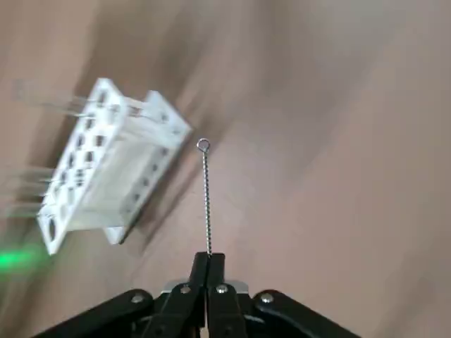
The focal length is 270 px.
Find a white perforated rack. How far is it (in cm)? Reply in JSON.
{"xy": [124, 142], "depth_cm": 31.6}
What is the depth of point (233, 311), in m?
0.091
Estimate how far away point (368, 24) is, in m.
0.235
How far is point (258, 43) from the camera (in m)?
0.300
